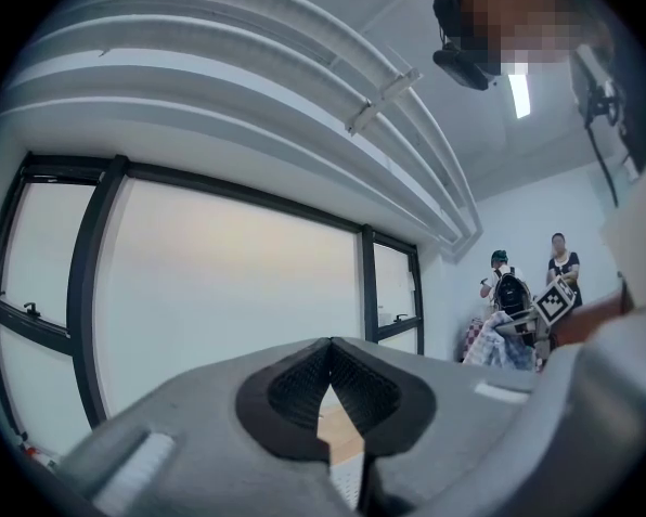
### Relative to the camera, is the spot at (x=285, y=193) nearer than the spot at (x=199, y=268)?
No.

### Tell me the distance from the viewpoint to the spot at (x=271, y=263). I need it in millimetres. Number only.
920

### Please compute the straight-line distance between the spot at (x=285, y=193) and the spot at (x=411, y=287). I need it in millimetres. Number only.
1627

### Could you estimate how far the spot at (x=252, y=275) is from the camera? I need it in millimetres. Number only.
845

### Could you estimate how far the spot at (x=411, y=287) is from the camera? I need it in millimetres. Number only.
1706

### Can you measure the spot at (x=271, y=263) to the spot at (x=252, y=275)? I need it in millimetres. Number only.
131

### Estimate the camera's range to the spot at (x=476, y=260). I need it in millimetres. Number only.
1904

